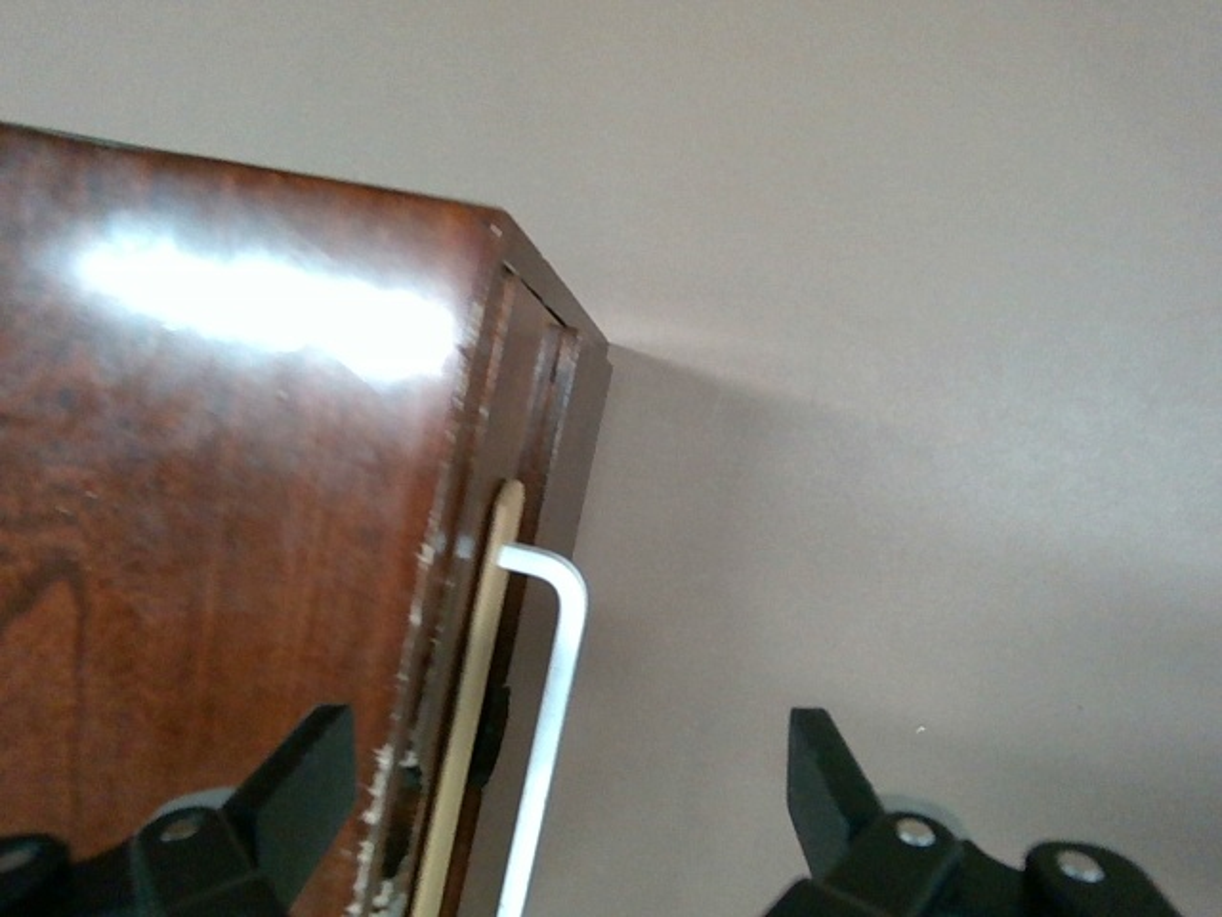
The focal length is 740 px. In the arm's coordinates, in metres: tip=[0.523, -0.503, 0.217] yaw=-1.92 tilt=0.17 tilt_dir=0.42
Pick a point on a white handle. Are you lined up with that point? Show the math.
White handle: at (520, 558)
Where the gripper would land: (649, 597)
Gap right in the image ~ -0.028 m
Gap up in the image ~ 0.036 m
Image right, in the arm's axes = (cos(yaw), sin(yaw)) = (cos(-1.92), sin(-1.92)) = (-0.342, -0.940)
Image up, in the arm's axes = (-sin(yaw), cos(yaw)) = (0.940, -0.342)
Move = gap right * image right + gap up * image up = -0.028 * (-0.342, -0.940) + 0.036 * (0.940, -0.342) = (0.043, 0.014) m
New position = tip + move = (0.523, -0.503) + (0.043, 0.014) = (0.566, -0.489) m
Distance to move = sqrt(0.043**2 + 0.014**2) = 0.045 m
Lined up (within 0.02 m)? 0.045 >= 0.02, so no
